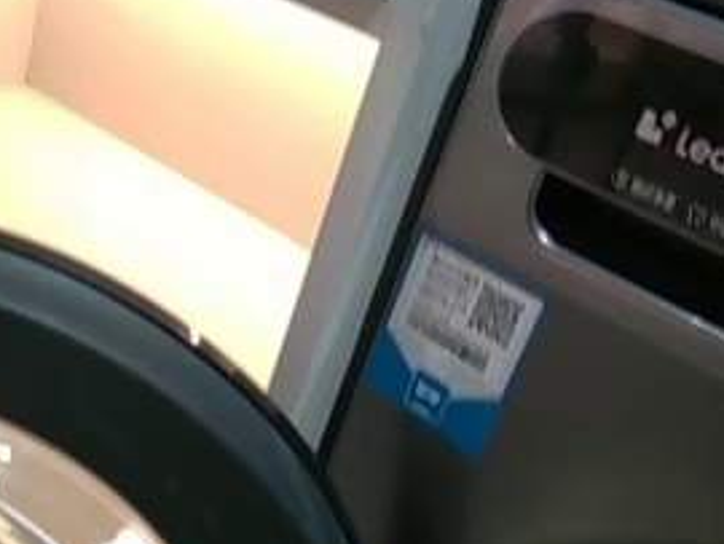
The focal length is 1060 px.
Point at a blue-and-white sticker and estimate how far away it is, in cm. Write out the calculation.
Pixel: (454, 338)
Endpoints: (390, 319), (514, 371)
Span in the image = sqrt((514 - 390)^2 + (371 - 319)^2) = 134 px
Physical span: about 5.5 cm
Depth = focal length * physical span / span in the image = 1060 * 5.5 / 134 = 43.5 cm
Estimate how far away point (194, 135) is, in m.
1.11
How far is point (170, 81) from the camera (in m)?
1.11
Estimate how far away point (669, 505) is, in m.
0.39
